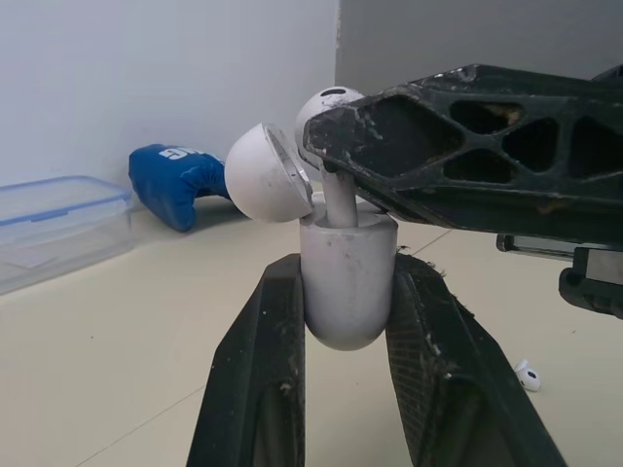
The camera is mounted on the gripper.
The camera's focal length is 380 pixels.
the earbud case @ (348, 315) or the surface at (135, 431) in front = The earbud case @ (348, 315).
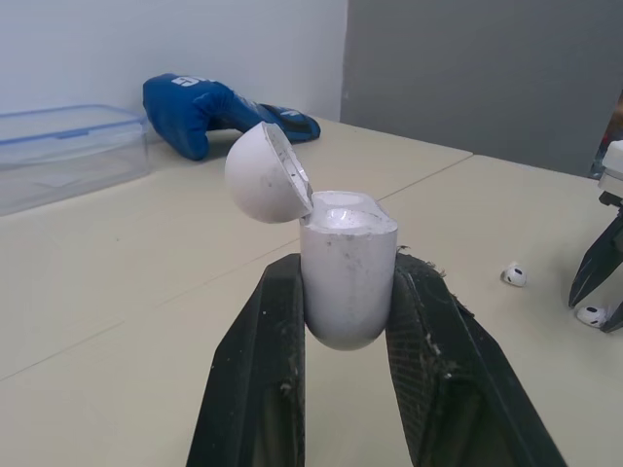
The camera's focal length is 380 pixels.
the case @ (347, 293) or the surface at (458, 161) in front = The case @ (347, 293).
